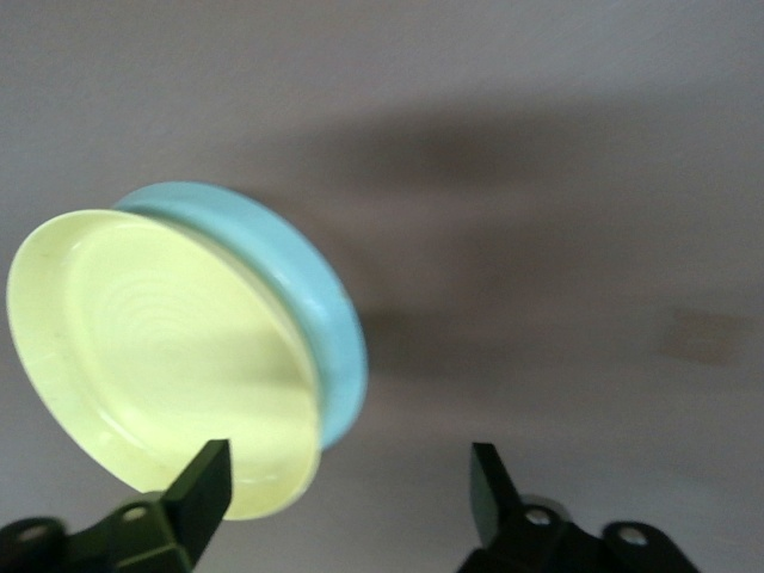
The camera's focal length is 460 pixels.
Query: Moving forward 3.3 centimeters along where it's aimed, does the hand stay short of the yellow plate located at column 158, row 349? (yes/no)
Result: Yes.
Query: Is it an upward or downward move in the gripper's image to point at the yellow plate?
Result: Up.
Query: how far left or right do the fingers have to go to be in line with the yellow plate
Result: 10.4 centimeters to the left.
